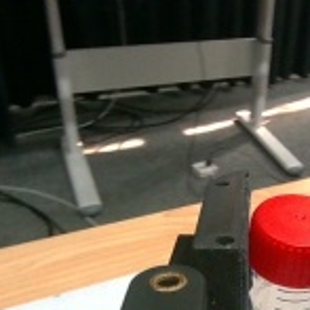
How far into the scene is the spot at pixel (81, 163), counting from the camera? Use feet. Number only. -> 5.5
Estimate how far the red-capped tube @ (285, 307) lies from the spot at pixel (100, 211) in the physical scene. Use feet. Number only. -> 4.6
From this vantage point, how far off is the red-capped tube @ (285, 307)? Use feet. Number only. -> 0.3
